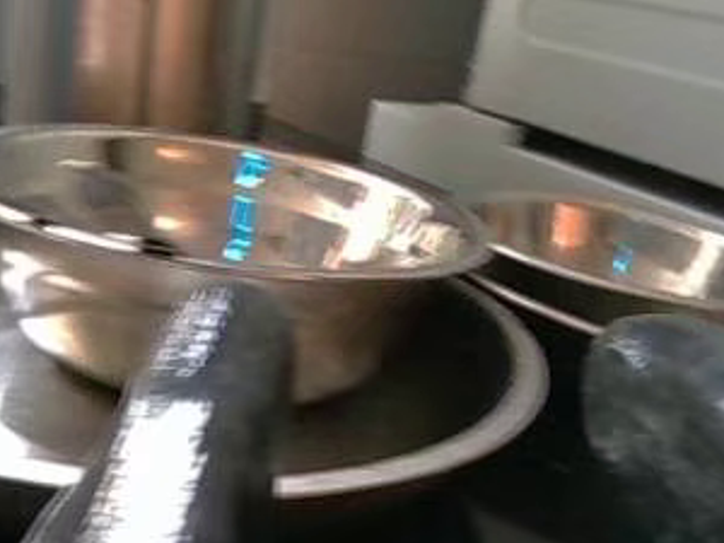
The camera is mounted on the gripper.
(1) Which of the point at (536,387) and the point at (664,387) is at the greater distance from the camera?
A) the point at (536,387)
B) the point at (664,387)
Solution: A)
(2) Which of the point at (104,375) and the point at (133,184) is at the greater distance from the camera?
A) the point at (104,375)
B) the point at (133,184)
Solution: B)
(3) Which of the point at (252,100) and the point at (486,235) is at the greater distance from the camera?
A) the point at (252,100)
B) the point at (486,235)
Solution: A)
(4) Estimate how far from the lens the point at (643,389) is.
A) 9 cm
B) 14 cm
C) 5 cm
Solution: A)
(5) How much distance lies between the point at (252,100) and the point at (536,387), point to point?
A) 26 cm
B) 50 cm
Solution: A)
